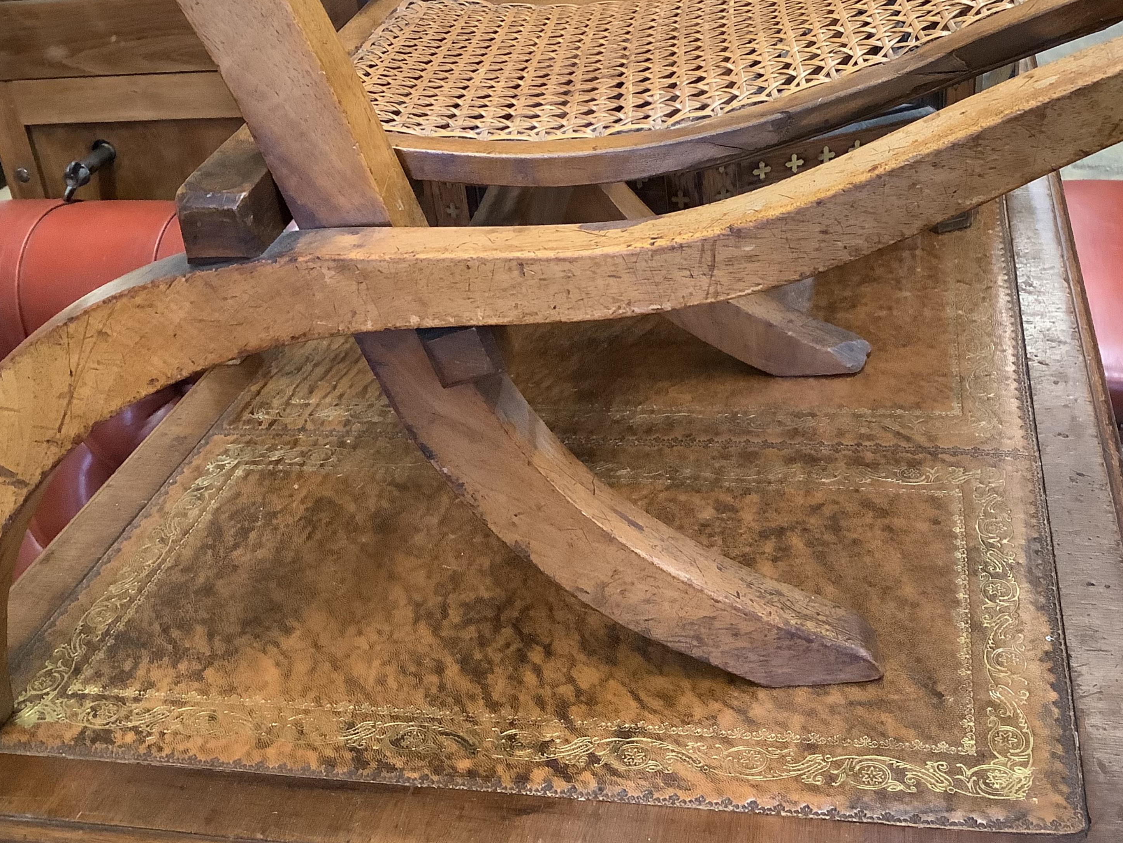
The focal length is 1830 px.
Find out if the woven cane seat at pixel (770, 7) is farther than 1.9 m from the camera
no
